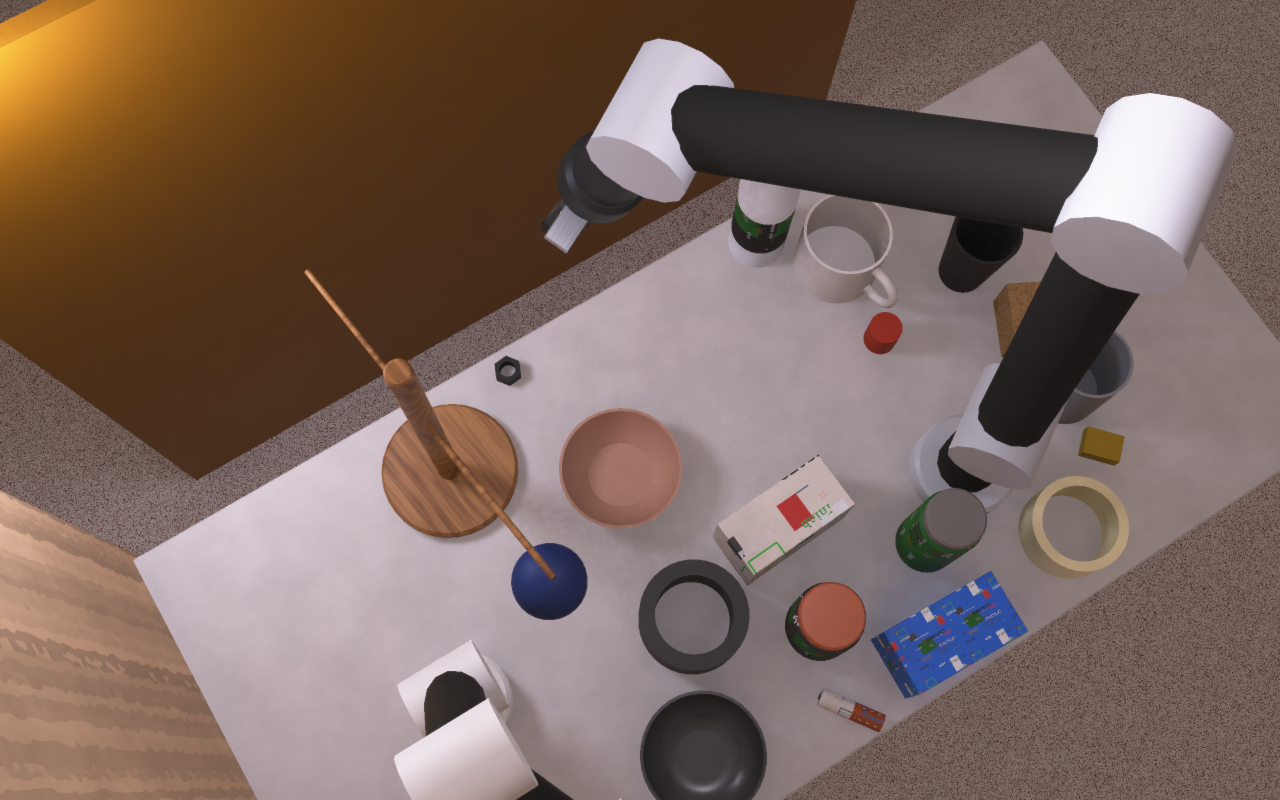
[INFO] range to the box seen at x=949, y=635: 1.26 m
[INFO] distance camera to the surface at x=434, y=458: 1.26 m
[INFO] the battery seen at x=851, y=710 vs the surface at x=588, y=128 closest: the battery seen at x=851, y=710
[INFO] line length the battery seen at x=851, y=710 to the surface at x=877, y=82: 1.33 m
